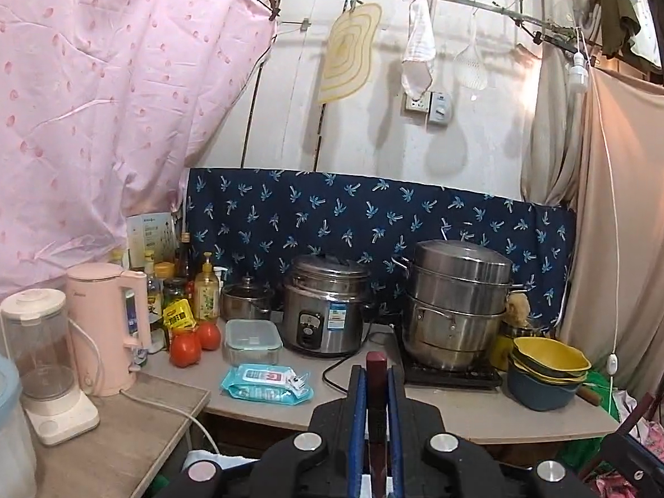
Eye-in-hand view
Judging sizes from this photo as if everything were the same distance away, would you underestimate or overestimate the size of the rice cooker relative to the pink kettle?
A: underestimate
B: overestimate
A
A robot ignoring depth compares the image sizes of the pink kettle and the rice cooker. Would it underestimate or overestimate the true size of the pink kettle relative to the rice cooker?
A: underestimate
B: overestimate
B
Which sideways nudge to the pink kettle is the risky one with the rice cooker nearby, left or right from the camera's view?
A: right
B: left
A
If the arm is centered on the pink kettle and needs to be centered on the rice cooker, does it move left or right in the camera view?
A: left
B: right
B
